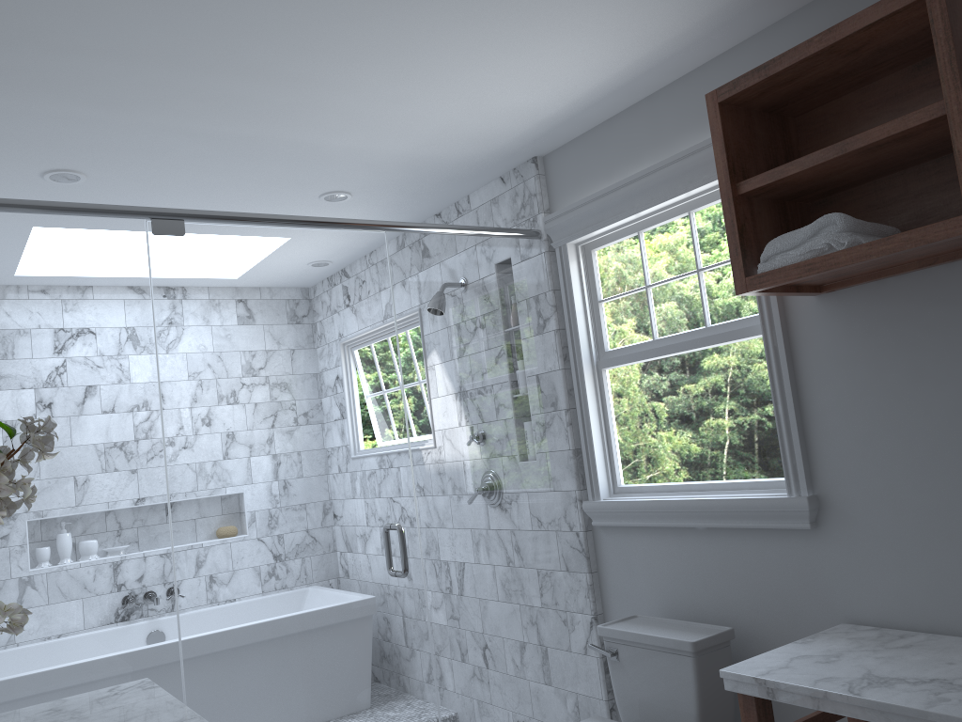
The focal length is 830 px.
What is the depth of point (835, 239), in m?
2.117
